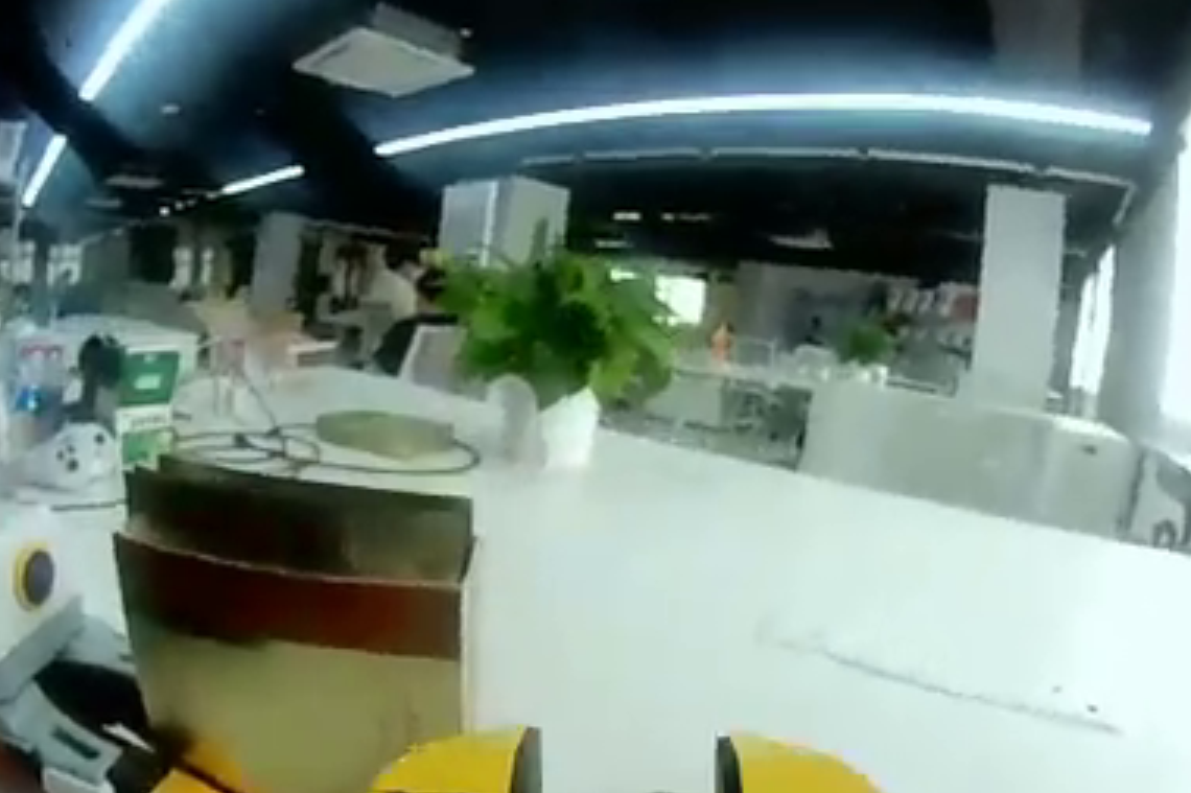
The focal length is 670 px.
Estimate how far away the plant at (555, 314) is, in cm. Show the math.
Real size ≈ 19.5 cm
Edge pixels: (553, 255), (560, 399)
Apparent size = √((560 - 553)² + (399 - 255)²) = 144 px
Depth = focal length × real size / apparent size = 670 × 19.5 / 144 = 90.7 cm
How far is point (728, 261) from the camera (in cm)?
580.8
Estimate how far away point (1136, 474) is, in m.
2.13
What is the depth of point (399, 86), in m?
3.84
